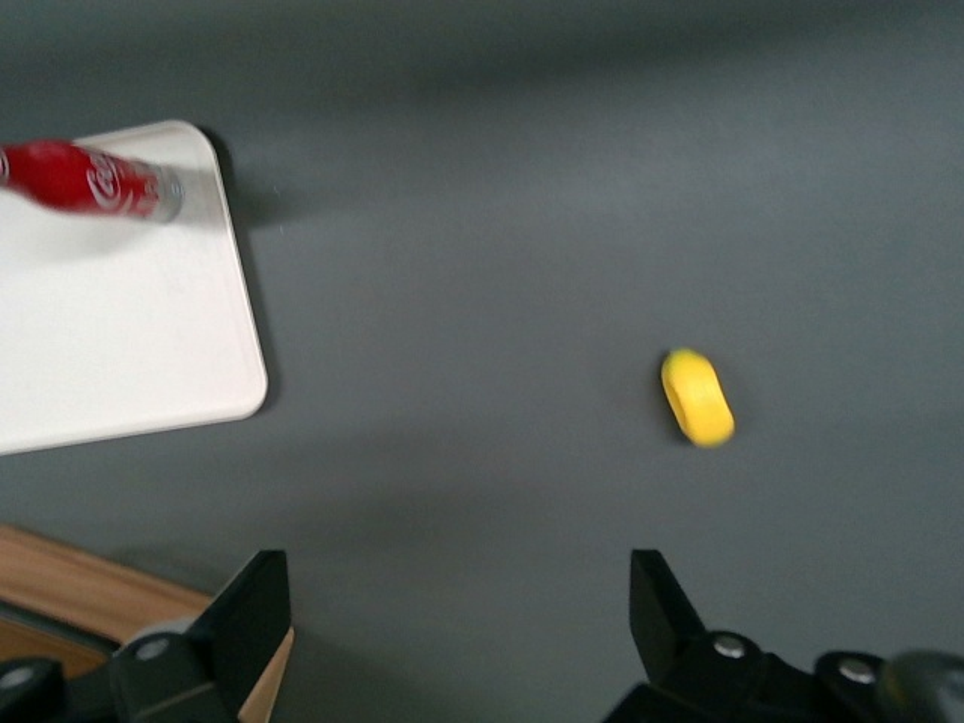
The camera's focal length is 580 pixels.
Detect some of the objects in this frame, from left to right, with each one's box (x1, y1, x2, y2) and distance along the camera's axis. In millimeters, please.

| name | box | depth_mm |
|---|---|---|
| red bottle | [0, 140, 184, 223] | 392 |
| white tray | [0, 120, 267, 453] | 533 |

